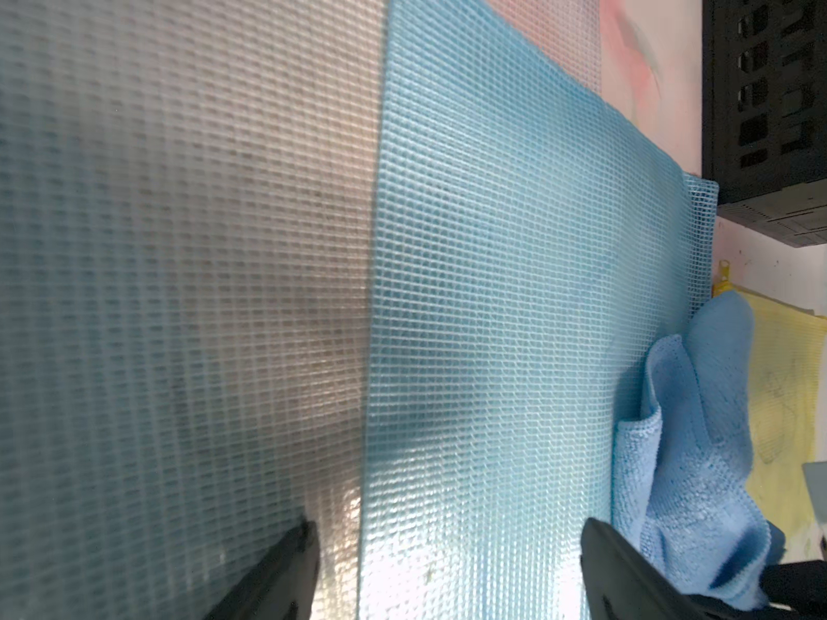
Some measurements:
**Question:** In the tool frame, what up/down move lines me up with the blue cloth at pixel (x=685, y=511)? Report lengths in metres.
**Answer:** Shift 0.067 m down.

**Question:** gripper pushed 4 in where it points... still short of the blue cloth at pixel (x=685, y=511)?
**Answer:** no

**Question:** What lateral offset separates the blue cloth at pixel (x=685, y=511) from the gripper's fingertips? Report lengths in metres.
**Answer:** Probably 0.117 m right.

